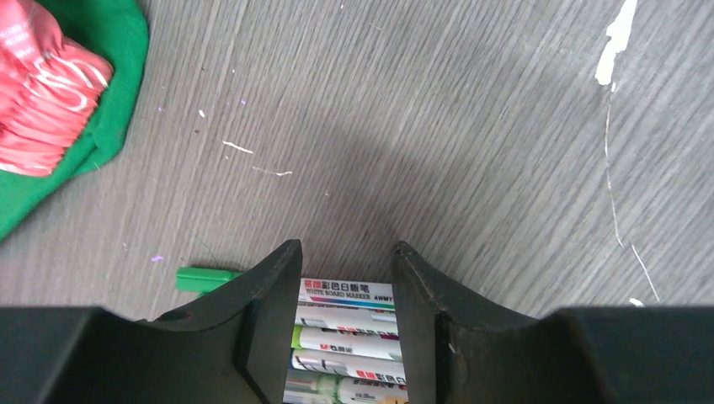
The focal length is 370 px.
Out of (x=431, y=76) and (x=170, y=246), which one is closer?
(x=431, y=76)

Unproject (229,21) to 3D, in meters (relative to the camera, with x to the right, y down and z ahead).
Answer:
(-0.055, -0.082, 0.161)

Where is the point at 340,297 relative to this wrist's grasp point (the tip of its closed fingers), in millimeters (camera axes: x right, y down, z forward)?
(-2, 22, 11)

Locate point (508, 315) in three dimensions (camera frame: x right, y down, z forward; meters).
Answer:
(0.032, 0.022, 0.074)

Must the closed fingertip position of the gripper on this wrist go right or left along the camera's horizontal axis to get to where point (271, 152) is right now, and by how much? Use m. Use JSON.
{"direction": "left", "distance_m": 0.033}

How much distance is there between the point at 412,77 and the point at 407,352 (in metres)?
0.098

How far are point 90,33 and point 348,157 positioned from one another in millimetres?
147

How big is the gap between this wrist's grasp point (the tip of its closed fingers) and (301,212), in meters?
0.029

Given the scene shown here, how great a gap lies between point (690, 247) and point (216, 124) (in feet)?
0.624

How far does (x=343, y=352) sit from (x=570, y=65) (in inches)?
5.51

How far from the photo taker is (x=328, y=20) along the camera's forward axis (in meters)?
0.146

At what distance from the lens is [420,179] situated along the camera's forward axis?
14.4cm

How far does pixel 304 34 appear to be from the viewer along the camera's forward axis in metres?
0.150

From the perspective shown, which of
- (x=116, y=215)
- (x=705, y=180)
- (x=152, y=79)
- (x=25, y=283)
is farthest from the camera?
(x=25, y=283)

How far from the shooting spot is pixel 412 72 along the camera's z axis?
5.47 inches

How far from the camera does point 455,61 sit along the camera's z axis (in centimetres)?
13.3

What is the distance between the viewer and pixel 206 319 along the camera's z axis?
0.070m

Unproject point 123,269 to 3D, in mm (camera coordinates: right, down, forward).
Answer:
(-131, 36, 206)

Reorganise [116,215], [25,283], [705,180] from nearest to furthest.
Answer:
[705,180] → [116,215] → [25,283]

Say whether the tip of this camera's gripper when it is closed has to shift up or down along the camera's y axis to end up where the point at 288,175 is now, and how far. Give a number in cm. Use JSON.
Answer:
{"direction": "up", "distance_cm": 3.2}

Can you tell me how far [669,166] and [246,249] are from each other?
0.169m

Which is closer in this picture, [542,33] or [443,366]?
[443,366]

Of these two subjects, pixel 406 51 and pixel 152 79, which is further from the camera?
pixel 152 79

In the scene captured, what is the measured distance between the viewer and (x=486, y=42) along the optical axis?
0.424 ft

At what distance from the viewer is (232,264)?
0.592ft

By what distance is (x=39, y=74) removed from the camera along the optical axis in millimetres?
158

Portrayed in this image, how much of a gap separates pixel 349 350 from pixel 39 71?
181mm
